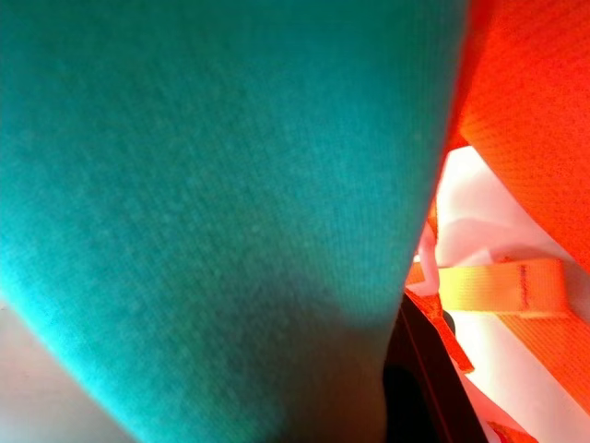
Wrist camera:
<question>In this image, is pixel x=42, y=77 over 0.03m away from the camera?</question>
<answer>yes</answer>
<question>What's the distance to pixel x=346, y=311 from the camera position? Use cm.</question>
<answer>Its depth is about 6cm.</answer>
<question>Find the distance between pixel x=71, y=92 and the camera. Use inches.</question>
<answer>It's about 2in away.</answer>
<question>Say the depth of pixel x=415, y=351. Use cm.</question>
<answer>Somewhere near 7cm.</answer>
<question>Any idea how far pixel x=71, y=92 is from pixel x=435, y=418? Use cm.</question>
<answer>approx 7cm</answer>
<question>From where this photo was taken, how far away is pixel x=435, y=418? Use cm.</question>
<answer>6cm or so.</answer>
